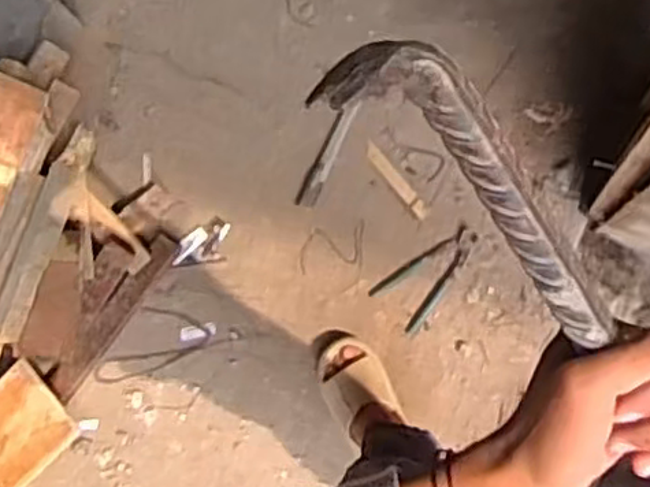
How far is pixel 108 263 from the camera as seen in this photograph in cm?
167.9

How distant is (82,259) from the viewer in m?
1.616

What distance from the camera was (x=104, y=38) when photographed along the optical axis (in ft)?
5.891

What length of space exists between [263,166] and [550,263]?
1.432 m

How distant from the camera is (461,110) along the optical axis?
34.1 cm

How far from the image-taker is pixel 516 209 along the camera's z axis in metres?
0.371

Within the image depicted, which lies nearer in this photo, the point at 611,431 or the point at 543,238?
the point at 543,238

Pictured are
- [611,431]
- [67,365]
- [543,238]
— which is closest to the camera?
[543,238]

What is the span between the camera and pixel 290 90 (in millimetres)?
1809

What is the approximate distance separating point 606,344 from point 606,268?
56.93 inches

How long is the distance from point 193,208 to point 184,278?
145mm

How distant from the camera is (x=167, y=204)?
1.779 meters

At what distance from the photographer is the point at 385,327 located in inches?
66.94

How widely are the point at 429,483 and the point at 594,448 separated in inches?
3.27

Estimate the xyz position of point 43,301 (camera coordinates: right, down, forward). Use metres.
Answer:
(-0.519, 0.106, 1.589)

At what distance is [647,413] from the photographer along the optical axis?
43.6 centimetres

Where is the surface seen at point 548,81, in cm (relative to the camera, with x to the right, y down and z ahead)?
(44.9, -33.0, 178.6)

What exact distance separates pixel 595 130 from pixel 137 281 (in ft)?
3.198

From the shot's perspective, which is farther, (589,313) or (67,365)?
(67,365)

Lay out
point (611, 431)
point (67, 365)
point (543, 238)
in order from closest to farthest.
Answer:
point (543, 238) → point (611, 431) → point (67, 365)

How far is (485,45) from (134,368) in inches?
37.34

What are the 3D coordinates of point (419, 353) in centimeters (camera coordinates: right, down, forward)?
(17.7, 20.8, 169.2)
